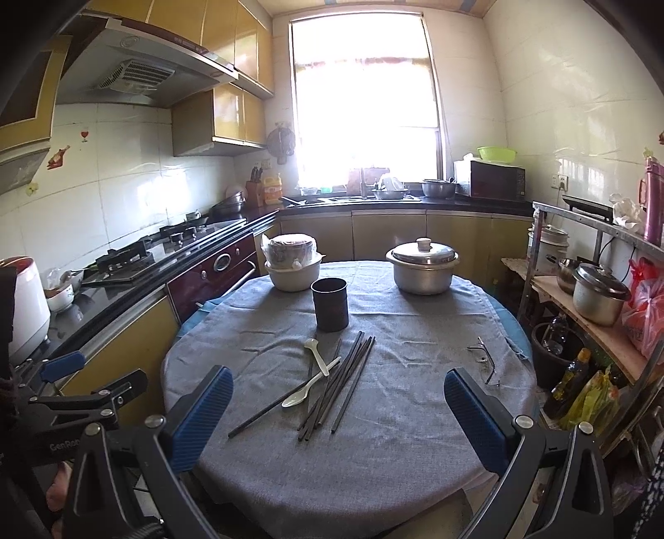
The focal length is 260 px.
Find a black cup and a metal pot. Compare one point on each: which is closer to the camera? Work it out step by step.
Black cup: at (330, 298), depth ≈ 54.1 cm
Metal pot: at (423, 264), depth ≈ 65.2 cm
Depths: 54.1 < 65.2
Answer: black cup
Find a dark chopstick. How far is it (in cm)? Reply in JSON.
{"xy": [335, 425], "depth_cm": 34.5}
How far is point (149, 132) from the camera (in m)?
0.896
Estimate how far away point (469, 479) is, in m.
0.232
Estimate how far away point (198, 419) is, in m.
0.079
